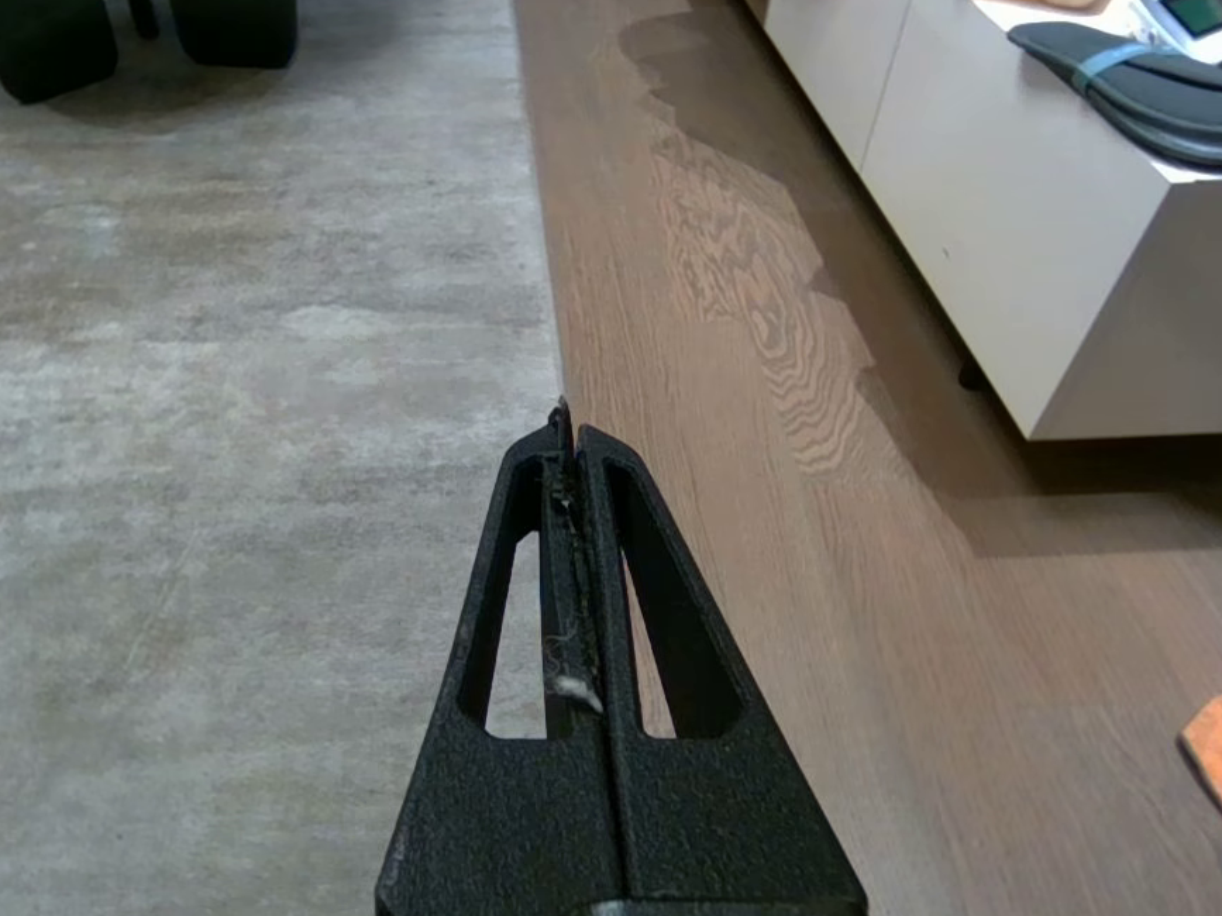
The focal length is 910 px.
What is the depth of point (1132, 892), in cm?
73.3
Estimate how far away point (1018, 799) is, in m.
0.789
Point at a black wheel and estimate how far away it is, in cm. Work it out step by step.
Position in the image: (230, 31)
Opposite edges: (176, 26), (296, 26)
Size in the image = 296 − 176 = 120 px
Actual size ≈ 23.9 cm
Depth = focal length × actual size ÷ size in the image = 910 × 23.9 ÷ 120 = 181.2 cm
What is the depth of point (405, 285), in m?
1.323
